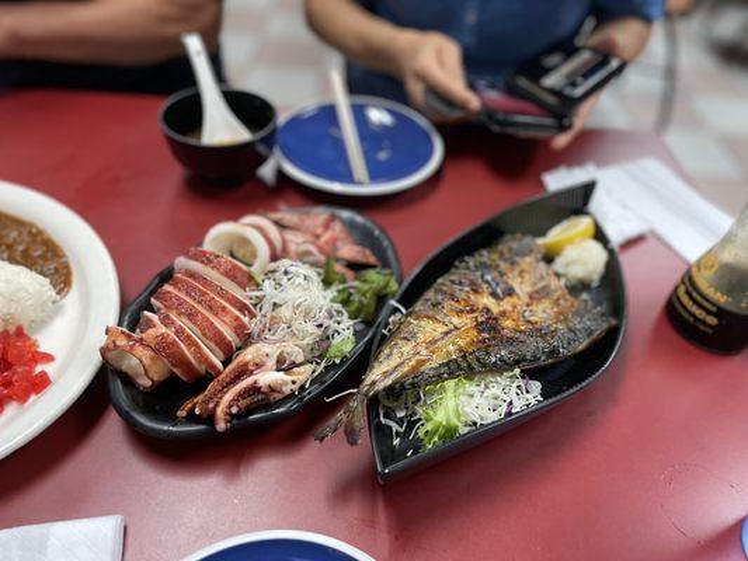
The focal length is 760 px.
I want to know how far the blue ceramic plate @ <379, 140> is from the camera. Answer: Somewhere near 757 millimeters.
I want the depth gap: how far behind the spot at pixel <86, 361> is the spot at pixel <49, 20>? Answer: Depth difference is 232 millimeters.
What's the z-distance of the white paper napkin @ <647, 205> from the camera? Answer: Its depth is about 709 millimeters.
